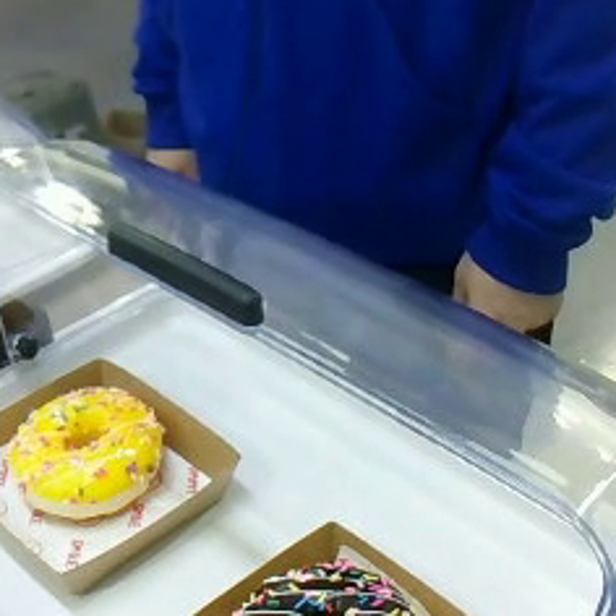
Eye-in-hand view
The real-world width of the yellow donut is close to 89 millimetres.
